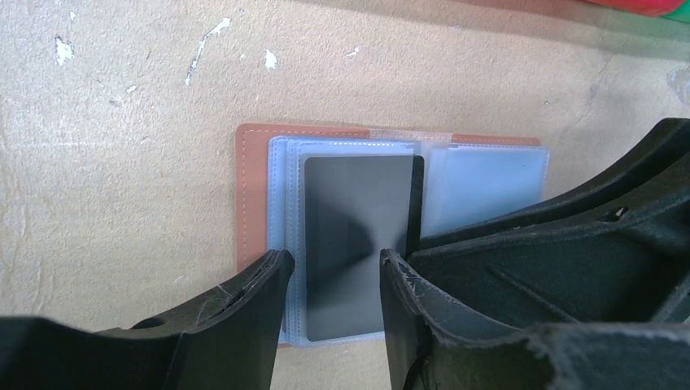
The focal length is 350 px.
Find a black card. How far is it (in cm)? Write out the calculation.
Location: (363, 190)
Opposite edges: (306, 248), (415, 247)
Size in the image = √((415 − 306)² + (248 − 247)²) = 109 px
Real size ≈ 5.3 cm
Depth = focal length × real size ÷ size in the image = 350 × 5.3 ÷ 109 = 17.0 cm
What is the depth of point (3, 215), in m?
0.12
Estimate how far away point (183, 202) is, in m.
0.14
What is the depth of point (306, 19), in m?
0.14
